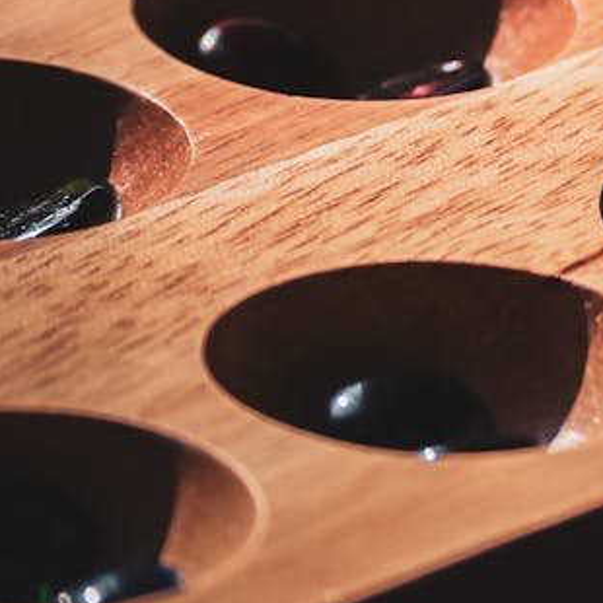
> What's the length of the vector from the black glass bead located at <411, 415> to the point at <512, 407>?
approx. 1.9 cm
> How far does the black glass bead located at <411, 415> lie from the point of view of this shot?
approx. 43.8 cm
> Depth to the point at <137, 370>, please.
approx. 43.0 cm
> Estimate depth: the point at <493, 222>.
approx. 45.3 cm
> how far away is the point at <512, 407> from the camera in this shot
approx. 45.4 cm
